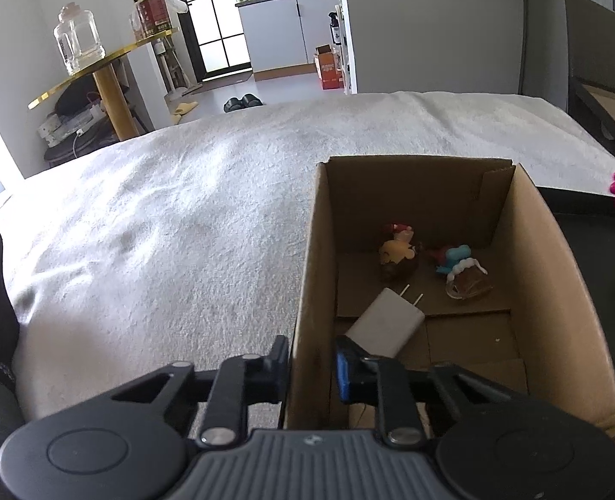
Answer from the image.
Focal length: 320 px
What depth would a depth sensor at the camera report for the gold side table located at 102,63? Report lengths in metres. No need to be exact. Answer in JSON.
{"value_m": 0.58}
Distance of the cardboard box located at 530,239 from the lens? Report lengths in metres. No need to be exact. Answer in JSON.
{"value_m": 0.17}
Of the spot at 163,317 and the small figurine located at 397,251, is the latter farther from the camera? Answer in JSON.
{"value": false}
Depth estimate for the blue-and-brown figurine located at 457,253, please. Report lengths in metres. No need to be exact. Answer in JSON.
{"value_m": 0.22}
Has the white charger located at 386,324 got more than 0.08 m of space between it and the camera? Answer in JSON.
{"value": true}
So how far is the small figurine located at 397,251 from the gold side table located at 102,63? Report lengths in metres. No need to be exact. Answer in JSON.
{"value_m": 0.83}
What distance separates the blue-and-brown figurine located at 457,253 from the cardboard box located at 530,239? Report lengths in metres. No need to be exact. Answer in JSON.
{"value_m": 0.06}
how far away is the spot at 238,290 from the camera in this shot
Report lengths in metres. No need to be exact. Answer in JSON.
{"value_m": 0.27}
